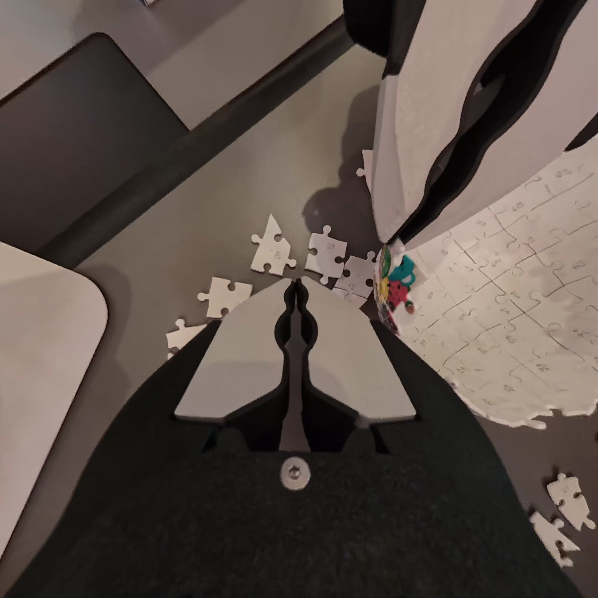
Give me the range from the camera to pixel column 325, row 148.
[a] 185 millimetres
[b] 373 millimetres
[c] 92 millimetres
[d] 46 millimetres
a
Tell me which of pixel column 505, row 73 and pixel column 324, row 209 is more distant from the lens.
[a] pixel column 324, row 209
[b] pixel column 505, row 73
a
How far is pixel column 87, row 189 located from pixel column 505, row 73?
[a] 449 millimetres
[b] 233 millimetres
b
